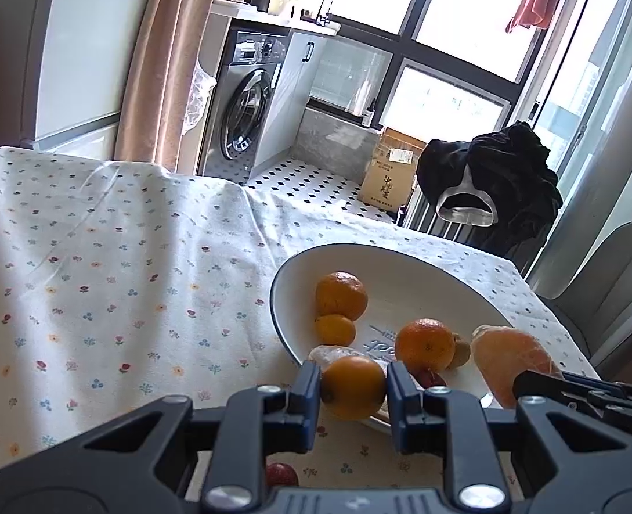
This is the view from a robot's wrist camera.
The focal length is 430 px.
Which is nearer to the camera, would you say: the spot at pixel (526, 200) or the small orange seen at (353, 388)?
the small orange seen at (353, 388)

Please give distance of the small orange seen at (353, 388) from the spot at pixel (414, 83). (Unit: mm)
2849 mm

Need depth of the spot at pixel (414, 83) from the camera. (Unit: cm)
264.3 cm

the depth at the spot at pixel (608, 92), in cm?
119.6 cm

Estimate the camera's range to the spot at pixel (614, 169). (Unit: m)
1.047 m

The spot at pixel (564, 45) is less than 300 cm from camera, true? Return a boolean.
true

